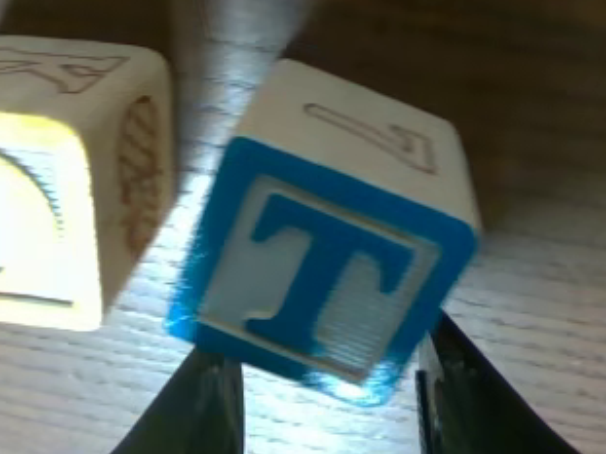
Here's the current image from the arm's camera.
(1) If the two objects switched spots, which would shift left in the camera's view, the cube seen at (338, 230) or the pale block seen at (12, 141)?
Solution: the cube
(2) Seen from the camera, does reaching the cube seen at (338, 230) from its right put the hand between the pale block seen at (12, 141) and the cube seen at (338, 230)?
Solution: no
